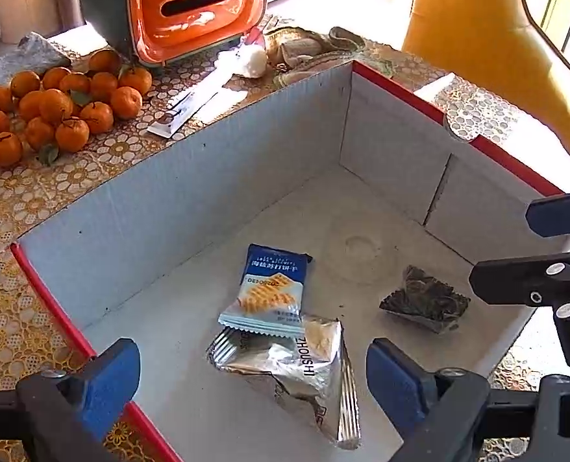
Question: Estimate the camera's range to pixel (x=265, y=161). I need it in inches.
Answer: around 13.9 in

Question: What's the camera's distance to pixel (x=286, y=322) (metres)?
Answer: around 0.285 m

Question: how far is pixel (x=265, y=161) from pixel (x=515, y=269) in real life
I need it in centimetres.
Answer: around 22.1 cm

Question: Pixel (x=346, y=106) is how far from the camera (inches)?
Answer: around 15.2 in

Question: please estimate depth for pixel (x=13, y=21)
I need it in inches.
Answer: around 53.3 in

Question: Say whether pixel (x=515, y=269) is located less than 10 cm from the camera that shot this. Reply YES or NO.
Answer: NO

